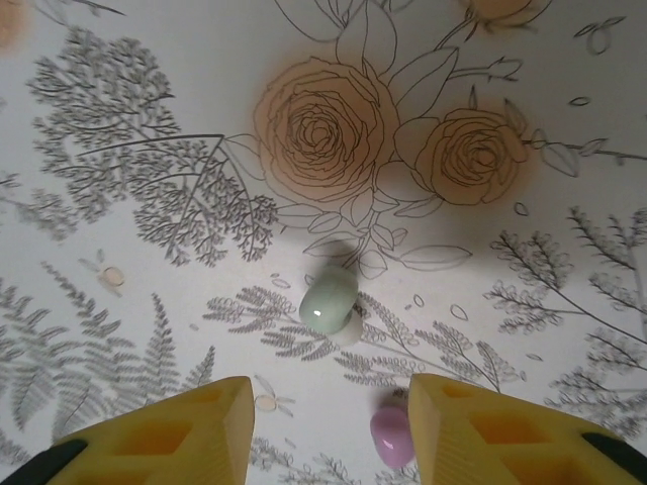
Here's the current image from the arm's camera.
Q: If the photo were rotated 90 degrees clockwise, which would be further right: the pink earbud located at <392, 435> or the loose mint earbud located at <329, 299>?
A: The loose mint earbud
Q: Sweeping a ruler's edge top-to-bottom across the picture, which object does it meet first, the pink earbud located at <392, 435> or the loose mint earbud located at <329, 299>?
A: The loose mint earbud
